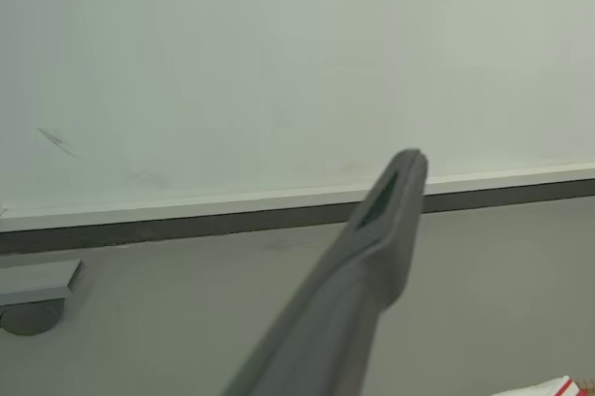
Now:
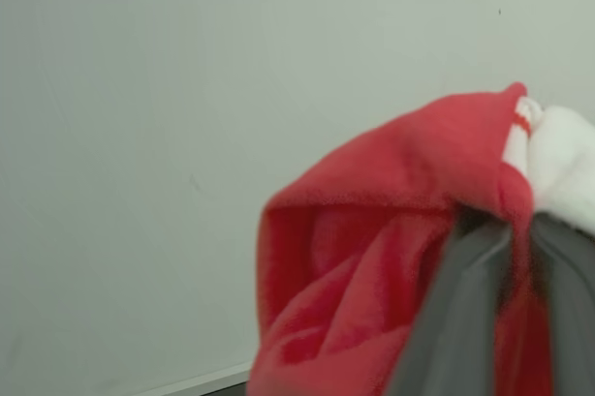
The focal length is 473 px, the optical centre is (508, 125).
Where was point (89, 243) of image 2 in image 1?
[337, 27]
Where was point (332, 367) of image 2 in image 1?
moved
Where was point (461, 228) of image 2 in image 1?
moved
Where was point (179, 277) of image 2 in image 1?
[410, 76]
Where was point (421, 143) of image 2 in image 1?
moved
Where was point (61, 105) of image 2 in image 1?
out of view
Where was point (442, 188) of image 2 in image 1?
moved
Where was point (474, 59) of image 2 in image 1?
out of view
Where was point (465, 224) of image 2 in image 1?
moved
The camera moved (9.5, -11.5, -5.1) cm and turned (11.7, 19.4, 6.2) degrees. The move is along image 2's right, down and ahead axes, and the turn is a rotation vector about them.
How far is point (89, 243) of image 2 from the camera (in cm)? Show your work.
In image 1: (337, 27)
Lens distortion: too large to triangulate
Depth ≈ 52.5 cm
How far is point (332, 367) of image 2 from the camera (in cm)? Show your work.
In image 1: it moved, so can't triangulate
Depth ≈ 8.4 cm
